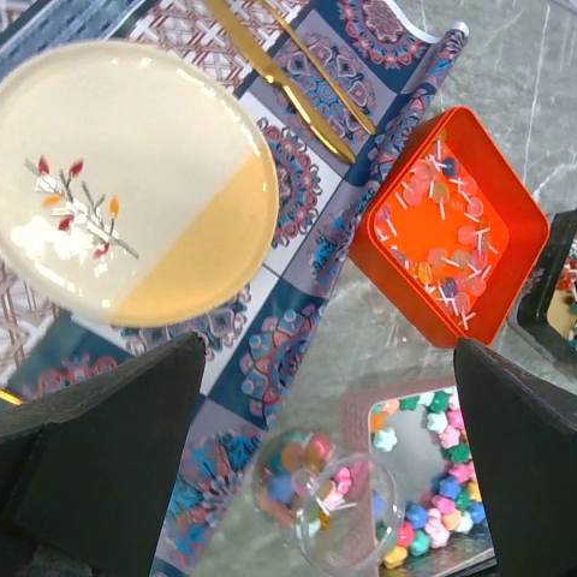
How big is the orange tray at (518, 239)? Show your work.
Actual span ≈ 19.7 cm
Opposite edges: (406, 316), (502, 154)
Span in pixels = √((502 - 406)² + (316 - 154)²) = 188 px
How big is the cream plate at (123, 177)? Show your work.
Actual span ≈ 20.3 cm
Opposite edges: (39, 289), (208, 77)
Span in pixels = √((208 - 39)² + (289 - 77)²) = 271 px
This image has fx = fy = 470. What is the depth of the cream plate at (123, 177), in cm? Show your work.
Depth = focal length × actual span / span in pixels = 470 × 20.3 / 271 = 35.2 cm
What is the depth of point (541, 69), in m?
0.622
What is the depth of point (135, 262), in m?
0.343
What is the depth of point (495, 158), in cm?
49.0
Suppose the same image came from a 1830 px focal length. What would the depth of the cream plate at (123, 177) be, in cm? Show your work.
Depth = focal length × actual span / span in pixels = 1830 × 20.3 / 271 = 137.1 cm
